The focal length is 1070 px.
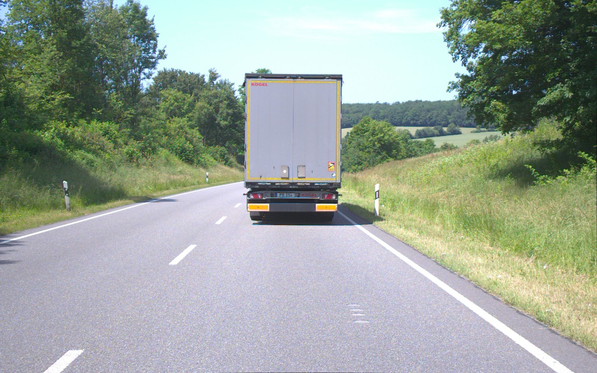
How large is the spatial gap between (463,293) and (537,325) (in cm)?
268

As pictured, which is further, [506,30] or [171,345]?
[506,30]

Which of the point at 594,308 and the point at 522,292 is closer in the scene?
the point at 594,308

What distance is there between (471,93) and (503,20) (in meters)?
7.63

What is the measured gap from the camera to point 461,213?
27324 mm

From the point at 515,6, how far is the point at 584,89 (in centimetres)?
567

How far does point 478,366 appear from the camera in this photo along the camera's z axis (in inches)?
327

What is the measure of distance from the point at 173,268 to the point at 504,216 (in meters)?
9.84

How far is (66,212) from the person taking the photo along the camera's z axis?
32.8m

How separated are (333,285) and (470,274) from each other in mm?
2387

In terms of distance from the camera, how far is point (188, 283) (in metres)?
14.1

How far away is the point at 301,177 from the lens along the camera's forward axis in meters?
27.1

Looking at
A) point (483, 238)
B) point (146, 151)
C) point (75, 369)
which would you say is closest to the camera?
point (75, 369)

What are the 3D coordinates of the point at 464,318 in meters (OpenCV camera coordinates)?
(1.72, 1.38, 10.90)

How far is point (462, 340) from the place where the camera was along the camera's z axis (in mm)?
9585

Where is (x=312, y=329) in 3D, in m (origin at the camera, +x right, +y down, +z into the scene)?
(0.16, 1.39, 10.16)

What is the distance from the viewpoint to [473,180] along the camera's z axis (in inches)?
1769

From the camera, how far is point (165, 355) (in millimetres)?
8659

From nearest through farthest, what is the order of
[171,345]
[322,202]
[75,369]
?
1. [75,369]
2. [171,345]
3. [322,202]

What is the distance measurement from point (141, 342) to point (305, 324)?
1843 mm

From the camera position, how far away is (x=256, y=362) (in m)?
8.43

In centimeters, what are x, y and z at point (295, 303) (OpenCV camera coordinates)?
(-1, 136, 1202)

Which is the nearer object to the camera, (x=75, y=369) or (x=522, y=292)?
(x=75, y=369)
